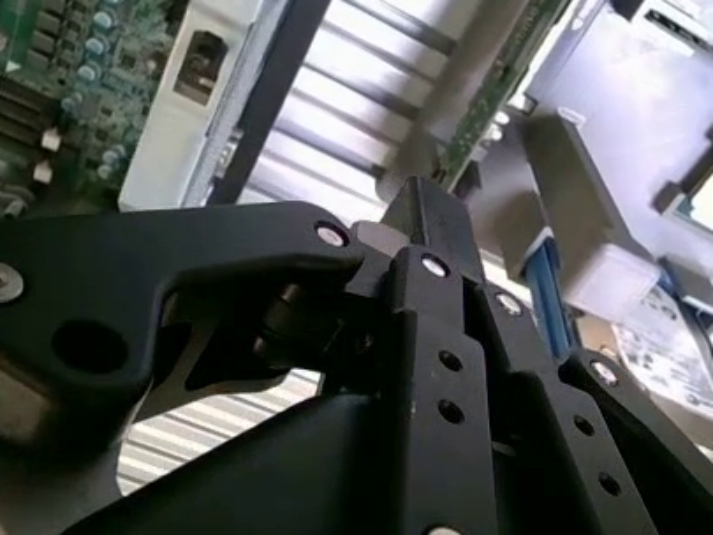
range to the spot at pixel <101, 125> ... 35.9cm
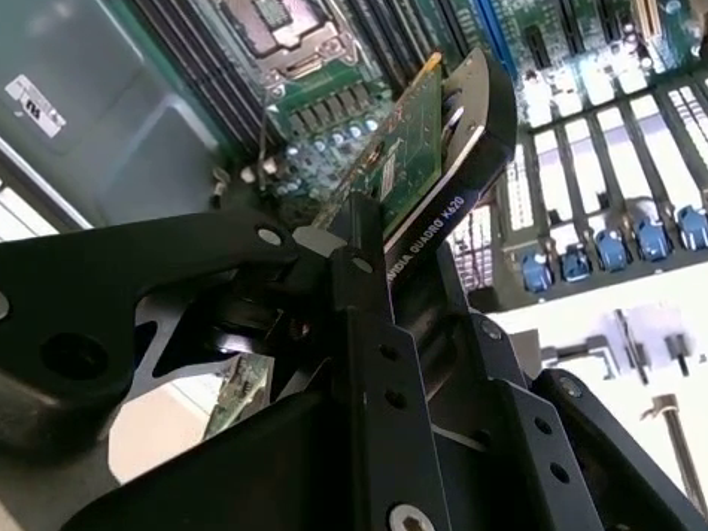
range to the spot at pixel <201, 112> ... 41.1cm
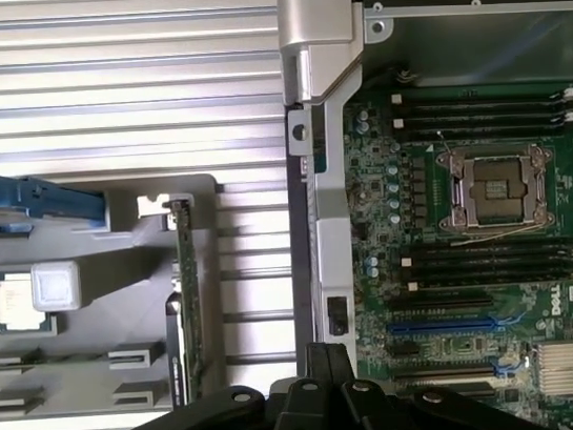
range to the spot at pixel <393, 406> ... 10.6cm
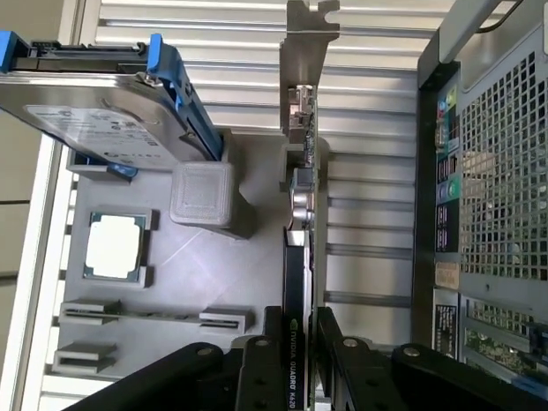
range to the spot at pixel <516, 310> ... 16.5cm
